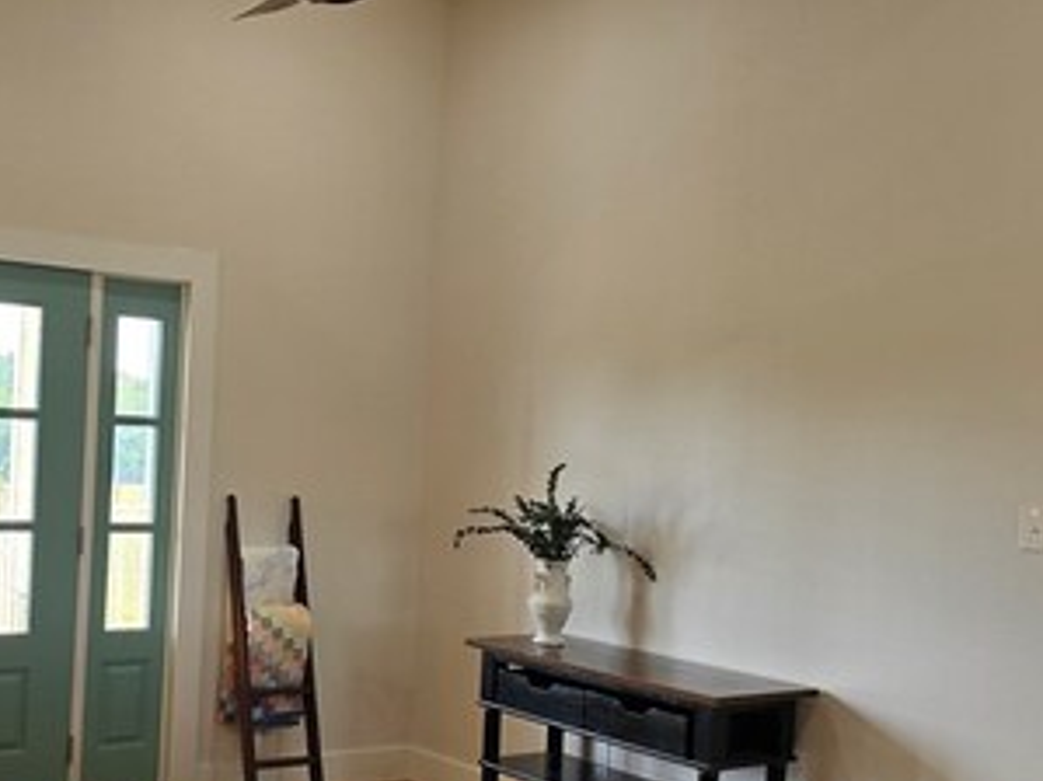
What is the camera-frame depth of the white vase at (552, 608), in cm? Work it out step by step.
Opposite edges: (549, 560), (549, 647)
Actual size across the line of sight ≈ 30.8 cm
Apparent size = 647 - 560 = 87 px
Focal length ≈ 1450 px
Depth = focal length · actual size / apparent size = 1450 · 30.8 / 87 = 513.3 cm
